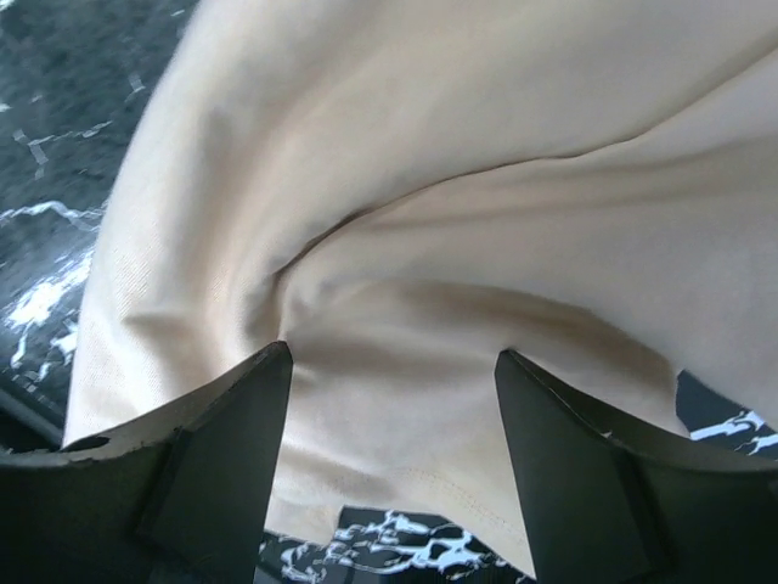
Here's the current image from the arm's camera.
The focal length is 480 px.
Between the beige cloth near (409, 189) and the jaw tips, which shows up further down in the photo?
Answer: the jaw tips
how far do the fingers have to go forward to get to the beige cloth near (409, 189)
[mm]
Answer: 18
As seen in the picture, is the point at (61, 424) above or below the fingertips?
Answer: below
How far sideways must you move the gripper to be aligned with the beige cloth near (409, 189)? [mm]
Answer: 6 right
